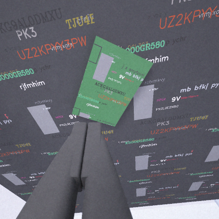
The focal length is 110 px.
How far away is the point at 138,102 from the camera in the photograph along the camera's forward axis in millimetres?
304

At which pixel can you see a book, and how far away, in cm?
(109, 82), 24.8 cm

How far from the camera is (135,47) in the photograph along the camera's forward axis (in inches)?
9.08

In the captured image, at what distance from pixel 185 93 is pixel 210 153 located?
0.33m

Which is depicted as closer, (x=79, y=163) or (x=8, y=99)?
(x=79, y=163)

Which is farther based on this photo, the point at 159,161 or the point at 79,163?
the point at 159,161

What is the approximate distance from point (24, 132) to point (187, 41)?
19.12 inches

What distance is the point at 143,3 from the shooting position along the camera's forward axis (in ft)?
0.64

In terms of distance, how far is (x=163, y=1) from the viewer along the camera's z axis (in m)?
0.20

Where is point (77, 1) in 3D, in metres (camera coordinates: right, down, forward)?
(-0.056, -0.185, 0.182)

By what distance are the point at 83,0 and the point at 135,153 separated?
1.483 ft

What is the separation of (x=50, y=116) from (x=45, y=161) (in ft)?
0.75

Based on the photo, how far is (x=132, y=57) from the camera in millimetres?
226

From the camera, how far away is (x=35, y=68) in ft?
0.75

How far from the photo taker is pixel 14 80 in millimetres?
238

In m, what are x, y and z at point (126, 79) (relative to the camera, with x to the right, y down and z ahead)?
(0.037, -0.068, 0.249)

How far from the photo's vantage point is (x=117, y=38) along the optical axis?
0.22 meters
